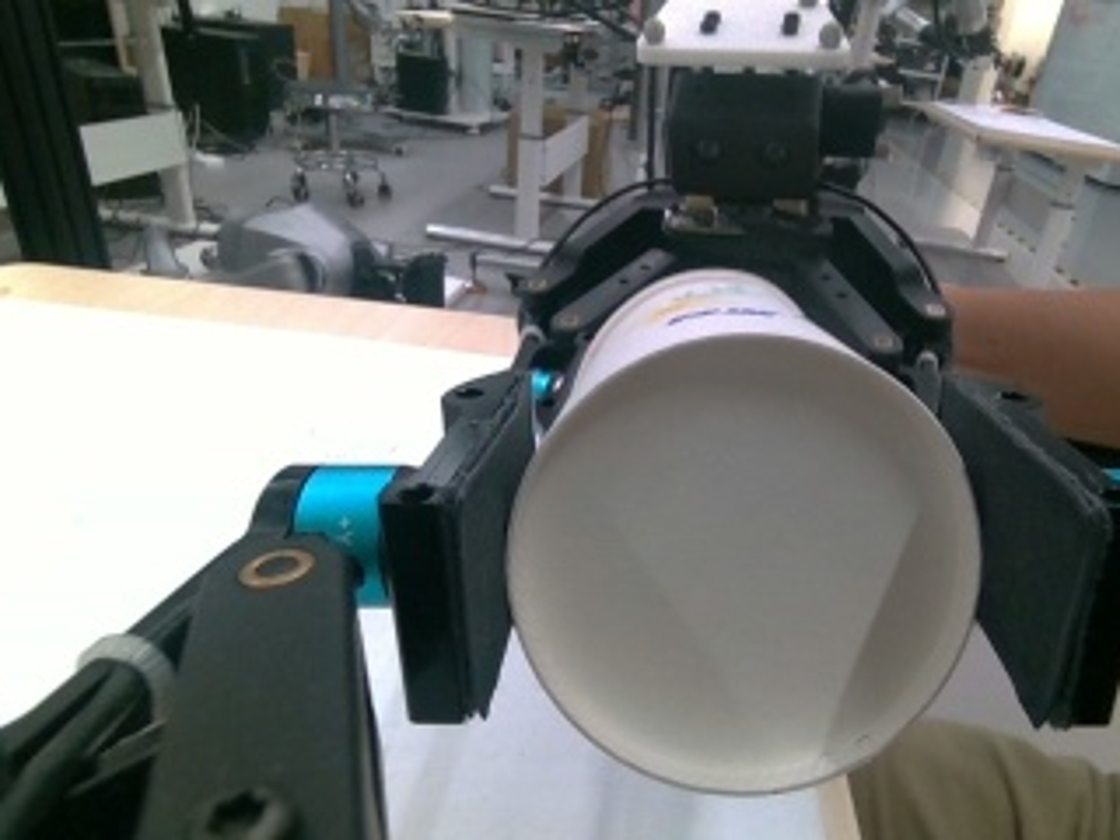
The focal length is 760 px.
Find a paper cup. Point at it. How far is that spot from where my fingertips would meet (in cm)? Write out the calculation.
Where the fingertips would meet: at (735, 461), depth ~ 11.2 cm
Paper cup: at (743, 533), depth ~ 8.3 cm
Forward = object depth - fingertip depth = 8.3 - 11.2 = -2.9 cm
Right of the fingertips ~ -0.2 cm
Down from the fingertips ~ 0.6 cm
Total distance = sqrt(forward**2 + right**2 + down**2) = sqrt((-2.9)**2 + (-0.2)**2 + 0.6**2) = 3.0 cm
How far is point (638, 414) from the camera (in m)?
0.081
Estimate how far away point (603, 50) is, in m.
1.439
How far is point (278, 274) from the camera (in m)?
1.749
